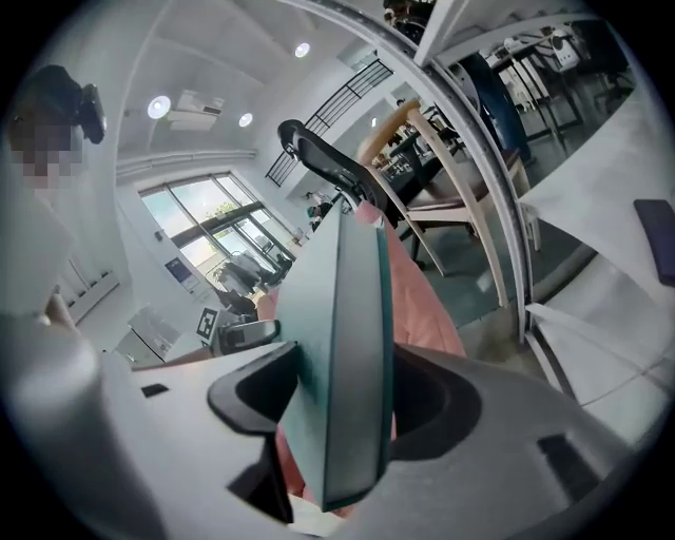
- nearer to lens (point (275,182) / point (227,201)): Point (227,201).
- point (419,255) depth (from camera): 3 feet.
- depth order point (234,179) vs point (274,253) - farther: Point (234,179).
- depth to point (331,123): 15 feet.
